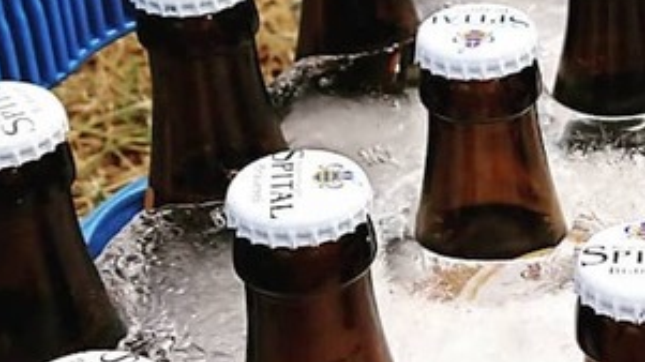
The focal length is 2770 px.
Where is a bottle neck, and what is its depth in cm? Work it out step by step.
Pixel: (204, 103)
Edges: (200, 202), (211, 16)
Apparent size = √((211 - 200)² + (202 - 16)²) = 186 px
True size ≈ 4.3 cm
Distance from the camera = focal length · true size / apparent size = 2770 · 4.3 / 186 = 64.0 cm
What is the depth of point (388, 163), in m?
0.66
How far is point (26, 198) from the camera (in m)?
0.58
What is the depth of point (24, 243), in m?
0.58
